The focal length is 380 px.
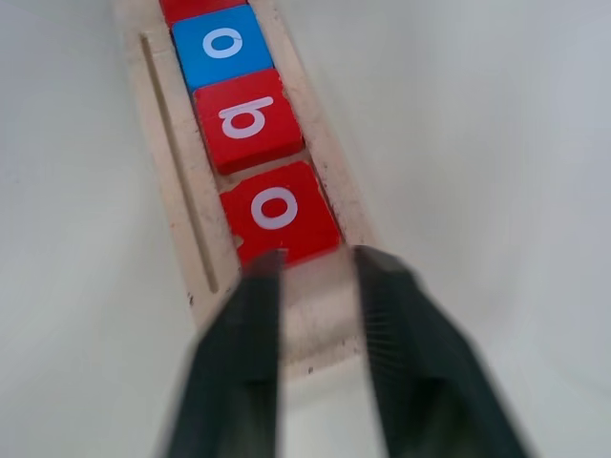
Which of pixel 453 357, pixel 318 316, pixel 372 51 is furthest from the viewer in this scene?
pixel 372 51

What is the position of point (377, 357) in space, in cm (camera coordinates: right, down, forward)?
(1.6, 2.6, 7.7)

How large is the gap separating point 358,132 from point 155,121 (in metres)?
0.069

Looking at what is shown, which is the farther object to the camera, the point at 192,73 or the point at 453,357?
the point at 192,73

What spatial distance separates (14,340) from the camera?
11.8cm

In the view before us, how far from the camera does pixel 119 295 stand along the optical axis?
0.391 feet

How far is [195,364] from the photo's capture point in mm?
64

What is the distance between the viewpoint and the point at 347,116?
0.439 feet

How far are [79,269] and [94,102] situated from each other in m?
0.063

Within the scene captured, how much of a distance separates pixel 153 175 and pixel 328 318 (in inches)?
3.02

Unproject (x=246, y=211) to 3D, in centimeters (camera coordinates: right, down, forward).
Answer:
(-1.6, -0.5, 11.1)

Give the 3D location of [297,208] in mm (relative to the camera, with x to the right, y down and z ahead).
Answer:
(-1, -6, 111)

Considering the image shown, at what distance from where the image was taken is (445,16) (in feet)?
0.479

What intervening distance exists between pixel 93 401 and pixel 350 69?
14.0cm

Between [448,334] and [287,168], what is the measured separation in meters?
0.068

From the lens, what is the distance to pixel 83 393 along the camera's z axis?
0.369 feet

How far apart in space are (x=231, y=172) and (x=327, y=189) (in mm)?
31

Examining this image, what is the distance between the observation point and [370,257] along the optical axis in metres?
0.089

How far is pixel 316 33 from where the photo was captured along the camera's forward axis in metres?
0.144

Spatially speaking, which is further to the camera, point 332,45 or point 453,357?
point 332,45

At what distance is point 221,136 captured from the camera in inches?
4.61

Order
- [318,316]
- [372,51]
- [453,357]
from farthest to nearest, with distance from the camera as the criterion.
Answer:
[372,51], [318,316], [453,357]

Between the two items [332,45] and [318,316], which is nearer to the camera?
[318,316]
